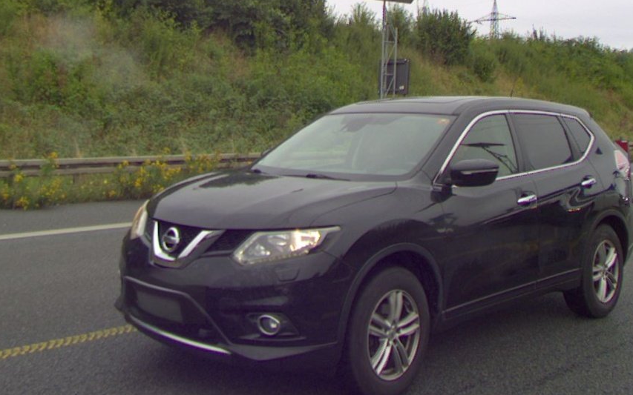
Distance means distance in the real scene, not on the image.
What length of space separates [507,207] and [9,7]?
19.4 m

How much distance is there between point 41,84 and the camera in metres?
18.7

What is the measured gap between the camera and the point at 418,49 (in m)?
39.3

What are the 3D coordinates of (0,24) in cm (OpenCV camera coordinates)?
(-925, -486, 2031)

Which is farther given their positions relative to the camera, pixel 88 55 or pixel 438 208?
pixel 88 55

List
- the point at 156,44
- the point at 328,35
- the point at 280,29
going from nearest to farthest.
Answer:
the point at 156,44 < the point at 280,29 < the point at 328,35

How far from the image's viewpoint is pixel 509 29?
50852mm

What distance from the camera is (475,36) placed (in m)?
41.5

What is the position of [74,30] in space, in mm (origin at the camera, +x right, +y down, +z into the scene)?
(-7564, -5027, 21999)

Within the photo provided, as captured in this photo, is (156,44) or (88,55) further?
(156,44)

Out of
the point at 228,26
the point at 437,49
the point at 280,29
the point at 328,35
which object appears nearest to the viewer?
the point at 228,26

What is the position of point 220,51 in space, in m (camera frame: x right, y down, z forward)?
(-3.50, -5.12, 26.32)

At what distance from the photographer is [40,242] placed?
28.1ft

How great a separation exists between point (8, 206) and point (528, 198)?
932 centimetres

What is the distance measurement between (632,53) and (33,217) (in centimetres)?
5500

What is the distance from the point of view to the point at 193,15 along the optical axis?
26.6m

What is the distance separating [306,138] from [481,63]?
120 feet

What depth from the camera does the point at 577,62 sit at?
167 feet

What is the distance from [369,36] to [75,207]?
2351 cm

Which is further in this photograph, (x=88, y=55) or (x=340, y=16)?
(x=340, y=16)

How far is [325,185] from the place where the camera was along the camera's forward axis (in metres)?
4.42

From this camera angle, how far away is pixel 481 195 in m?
4.66

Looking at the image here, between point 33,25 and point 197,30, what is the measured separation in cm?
752
